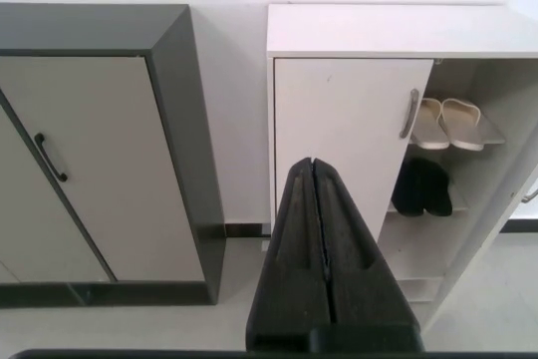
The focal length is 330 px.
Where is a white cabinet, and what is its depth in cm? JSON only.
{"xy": [417, 29], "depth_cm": 51.3}
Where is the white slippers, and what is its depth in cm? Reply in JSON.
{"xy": [455, 118], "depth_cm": 64.4}
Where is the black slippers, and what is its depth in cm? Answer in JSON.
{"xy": [421, 189], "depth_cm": 76.7}
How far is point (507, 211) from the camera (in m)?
0.633
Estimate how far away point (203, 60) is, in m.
0.703
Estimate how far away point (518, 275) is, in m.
0.970
